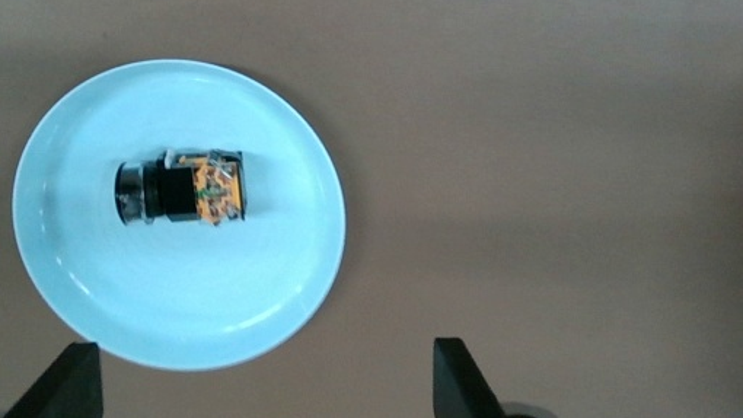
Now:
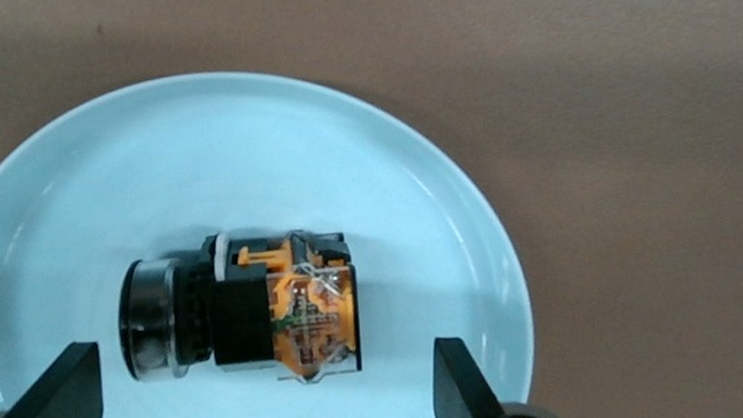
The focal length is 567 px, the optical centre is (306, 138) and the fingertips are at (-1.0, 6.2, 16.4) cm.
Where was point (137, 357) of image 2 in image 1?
[124, 210]
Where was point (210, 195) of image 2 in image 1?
[167, 129]
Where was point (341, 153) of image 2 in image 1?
[240, 105]
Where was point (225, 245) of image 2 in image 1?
[172, 153]
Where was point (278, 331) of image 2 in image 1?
[199, 197]
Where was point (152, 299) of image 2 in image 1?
[132, 181]
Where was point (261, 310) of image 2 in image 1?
[189, 185]
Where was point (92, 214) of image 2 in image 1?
[101, 138]
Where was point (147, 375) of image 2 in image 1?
[131, 222]
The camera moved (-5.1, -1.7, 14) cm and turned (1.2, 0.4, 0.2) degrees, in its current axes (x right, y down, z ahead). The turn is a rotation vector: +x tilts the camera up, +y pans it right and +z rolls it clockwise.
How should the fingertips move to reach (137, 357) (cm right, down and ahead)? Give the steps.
Same point in image 1: (124, 210)
Lens distortion: small
With the camera's turn undone = (124, 210) rotated by (-1.2, -0.4, -0.2) degrees = (119, 223)
Parallax in y = 223 - 357 = -134 px
Pixels from centre = 223 - 138 = 85 px
Depth = (focal length × move down - pixels from centre × move ahead) / parallax = (567 × (-1.7) - 85 × 14) / (-134) = (-963.9 - 1190) / (-134) = -2153.9 / (-134) = 16.1 cm
Right of the camera = (x - centre x) × depth / focal length = (137 - 306) × 16.1 / 567 = -4.8 cm
Down from the camera = (y - centre y) × depth / focal length = (357 - 138) × 16.1 / 567 = 6.2 cm
Offset = (right, down, depth) - fingertips = (-4.8, 6.2, 16.1) - (-1.0, 6.2, 16.4) = (-3.8, 0.0, -0.3) cm
Between the fingers? maybe
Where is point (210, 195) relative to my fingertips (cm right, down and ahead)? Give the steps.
Same point in image 1: (167, 129)
Lens distortion: small
With the camera's turn undone = (167, 129) rotated by (-1.2, -0.4, -0.2) degrees = (163, 141)
Parallax in y = 141 - 195 = -54 px
Pixels from centre = 141 - 138 = 3 px
Depth = (focal length × move down - pixels from centre × move ahead) / parallax = (567 × (-1.7) - 3 × 14) / (-54) = (-963.9 - 42) / (-54) = -1005.9 / (-54) = 18.6 cm
Right of the camera = (x - centre x) × depth / focal length = (210 - 306) × 18.6 / 567 = -3.1 cm
Down from the camera = (y - centre y) × depth / focal length = (195 - 138) × 18.6 / 567 = 1.9 cm
Offset = (right, down, depth) - fingertips = (-3.1, 1.9, 18.6) - (-1.0, 6.2, 16.4) = (-2.1, -4.3, 2.2) cm
Between the fingers? no
